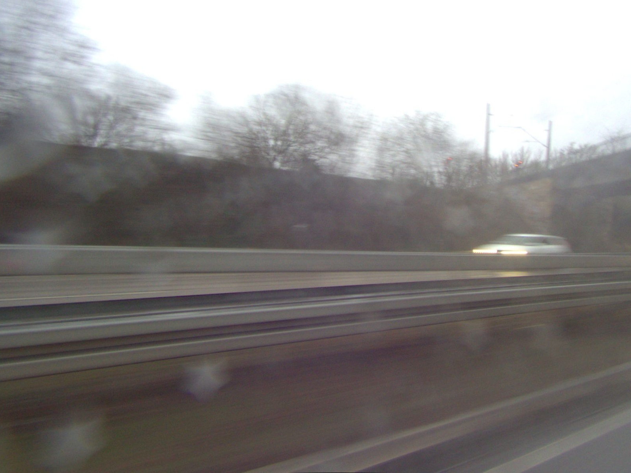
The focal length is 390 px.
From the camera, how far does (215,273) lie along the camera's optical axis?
333 cm

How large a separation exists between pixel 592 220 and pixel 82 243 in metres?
40.3

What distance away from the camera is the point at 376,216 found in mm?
28030

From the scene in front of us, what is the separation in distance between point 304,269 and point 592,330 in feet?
16.0

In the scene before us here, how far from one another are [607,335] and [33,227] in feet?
67.6

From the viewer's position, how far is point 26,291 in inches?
105

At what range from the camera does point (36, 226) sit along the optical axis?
17.4 m

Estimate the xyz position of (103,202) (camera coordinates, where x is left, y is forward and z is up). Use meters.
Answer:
(9.25, 17.68, 1.45)

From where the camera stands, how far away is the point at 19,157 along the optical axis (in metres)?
17.7

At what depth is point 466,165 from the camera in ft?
101

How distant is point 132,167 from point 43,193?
388 centimetres

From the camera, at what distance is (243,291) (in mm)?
3956

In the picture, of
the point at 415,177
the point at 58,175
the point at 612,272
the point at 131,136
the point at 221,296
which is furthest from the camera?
the point at 415,177

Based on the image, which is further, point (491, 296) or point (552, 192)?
point (552, 192)

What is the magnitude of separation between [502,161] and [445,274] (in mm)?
30553

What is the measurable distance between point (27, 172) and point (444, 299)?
20.2m

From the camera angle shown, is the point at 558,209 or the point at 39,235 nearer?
the point at 39,235

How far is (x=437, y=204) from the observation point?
30.9 metres

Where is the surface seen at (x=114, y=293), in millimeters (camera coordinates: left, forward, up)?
(1518, 3041, -418)

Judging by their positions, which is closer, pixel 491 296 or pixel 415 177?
pixel 491 296

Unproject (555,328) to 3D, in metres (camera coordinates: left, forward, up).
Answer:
(-3.57, 5.56, -1.32)

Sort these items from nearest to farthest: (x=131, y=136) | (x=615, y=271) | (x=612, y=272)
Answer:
(x=615, y=271) < (x=612, y=272) < (x=131, y=136)

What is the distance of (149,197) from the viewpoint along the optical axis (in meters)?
21.6
